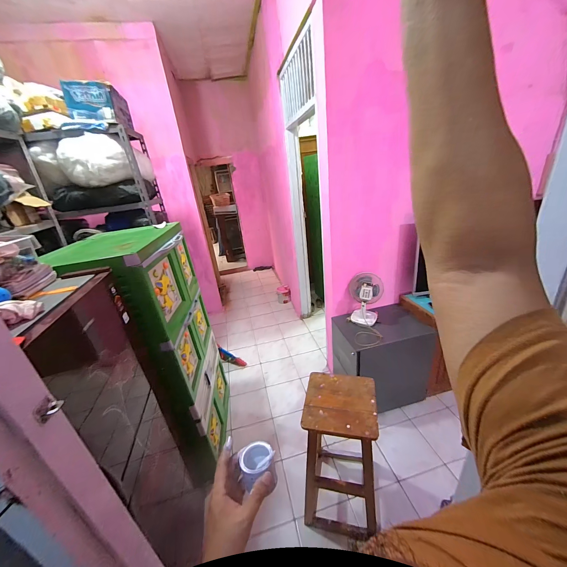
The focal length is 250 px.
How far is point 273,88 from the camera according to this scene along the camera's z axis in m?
2.25

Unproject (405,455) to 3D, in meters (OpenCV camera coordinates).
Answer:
(0.694, 0.977, 1.414)

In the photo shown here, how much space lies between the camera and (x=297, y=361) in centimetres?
226.9

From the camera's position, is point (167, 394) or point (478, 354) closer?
point (478, 354)

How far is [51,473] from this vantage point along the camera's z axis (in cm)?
33.8

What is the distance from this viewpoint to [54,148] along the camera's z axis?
57.41 inches

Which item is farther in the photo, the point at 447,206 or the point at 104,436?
the point at 104,436

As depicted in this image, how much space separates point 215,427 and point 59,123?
1.99 metres

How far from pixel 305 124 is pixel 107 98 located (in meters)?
1.75

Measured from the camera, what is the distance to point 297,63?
1.61m

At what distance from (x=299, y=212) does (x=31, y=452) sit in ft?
7.78

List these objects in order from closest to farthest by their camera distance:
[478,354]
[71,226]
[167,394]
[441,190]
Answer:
[478,354] < [441,190] < [167,394] < [71,226]

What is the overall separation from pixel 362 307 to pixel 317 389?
2.358 feet

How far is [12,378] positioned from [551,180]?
0.81m

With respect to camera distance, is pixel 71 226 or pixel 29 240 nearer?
pixel 29 240

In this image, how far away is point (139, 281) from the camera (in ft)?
3.07

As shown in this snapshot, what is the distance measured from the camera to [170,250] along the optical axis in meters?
1.20

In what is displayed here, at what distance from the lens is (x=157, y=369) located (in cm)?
103.3

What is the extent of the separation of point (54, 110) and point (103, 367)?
157.9 centimetres

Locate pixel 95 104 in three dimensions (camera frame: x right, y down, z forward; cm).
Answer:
(-104.2, -99.2, 137.8)

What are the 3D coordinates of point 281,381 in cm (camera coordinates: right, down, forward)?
(-2.0, 86.5, 218.4)

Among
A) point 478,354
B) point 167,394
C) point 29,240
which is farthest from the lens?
point 167,394

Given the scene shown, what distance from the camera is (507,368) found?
19.0cm
